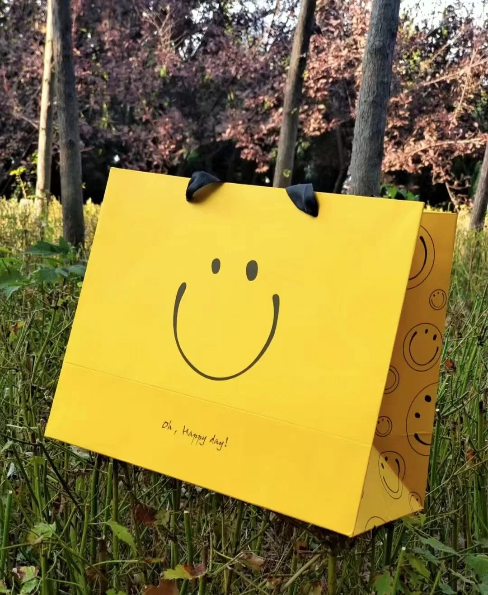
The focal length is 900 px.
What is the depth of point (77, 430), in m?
0.882
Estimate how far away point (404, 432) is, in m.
0.883
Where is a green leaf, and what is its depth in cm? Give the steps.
Pixel: (438, 545)
Edges: (420, 538), (457, 554)
Size in the image = sqrt((457 - 420)**2 + (554 - 538)**2) = 40 px
True size ~ 3.9 cm
Distance = focal length * true size / size in the image = 900 * 3.9 / 40 = 87.8 cm
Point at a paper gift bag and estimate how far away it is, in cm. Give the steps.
Pixel: (263, 347)
Edges: (78, 305), (435, 385)
Size in the image = sqrt((435 - 78)**2 + (385 - 305)**2) = 366 px
True size ~ 34.4 cm
Distance = focal length * true size / size in the image = 900 * 34.4 / 366 = 84.6 cm
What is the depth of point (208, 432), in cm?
83.0
